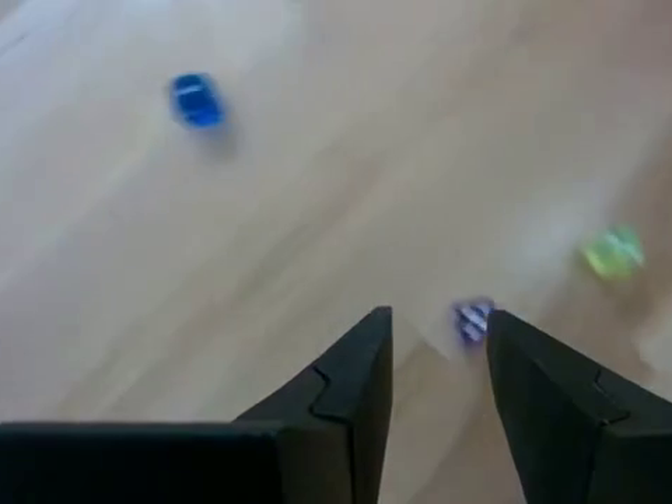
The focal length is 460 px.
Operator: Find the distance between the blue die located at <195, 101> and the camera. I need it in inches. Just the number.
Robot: 6.7
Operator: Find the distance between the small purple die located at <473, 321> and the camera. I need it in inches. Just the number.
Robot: 6.5
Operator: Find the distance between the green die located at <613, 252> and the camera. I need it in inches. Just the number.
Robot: 6.7
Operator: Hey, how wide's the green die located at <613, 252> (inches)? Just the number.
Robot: 0.9
